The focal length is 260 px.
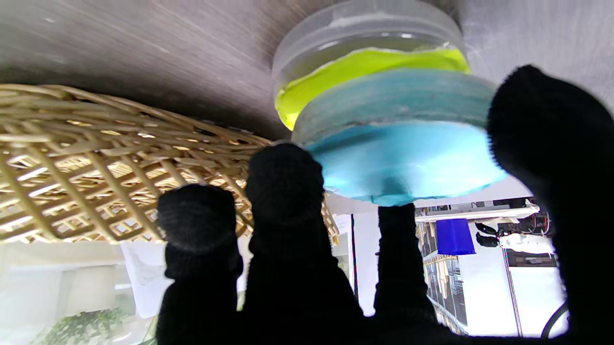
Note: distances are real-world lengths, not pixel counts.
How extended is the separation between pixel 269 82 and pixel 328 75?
53mm

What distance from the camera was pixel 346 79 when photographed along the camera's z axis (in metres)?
0.093

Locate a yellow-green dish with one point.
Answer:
[364, 72]

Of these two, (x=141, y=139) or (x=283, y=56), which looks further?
(x=141, y=139)

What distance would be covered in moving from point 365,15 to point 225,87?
82mm

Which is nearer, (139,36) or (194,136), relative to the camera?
(139,36)

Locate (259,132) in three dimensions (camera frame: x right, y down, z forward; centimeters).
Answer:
(-4.0, -2.9, 19.8)

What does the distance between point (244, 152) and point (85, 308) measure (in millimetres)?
460

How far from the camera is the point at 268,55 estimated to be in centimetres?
11.7

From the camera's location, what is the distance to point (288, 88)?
0.104 meters

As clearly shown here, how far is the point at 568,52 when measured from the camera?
4.91 inches

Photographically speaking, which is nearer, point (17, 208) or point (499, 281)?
point (17, 208)

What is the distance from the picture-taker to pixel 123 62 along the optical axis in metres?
0.115

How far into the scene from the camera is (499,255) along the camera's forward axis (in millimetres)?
2691

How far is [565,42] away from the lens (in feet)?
0.385

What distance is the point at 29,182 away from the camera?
10.3cm

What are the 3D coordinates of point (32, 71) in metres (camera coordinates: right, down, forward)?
(-0.127, -0.045, 0.116)

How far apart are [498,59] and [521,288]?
11.162ft
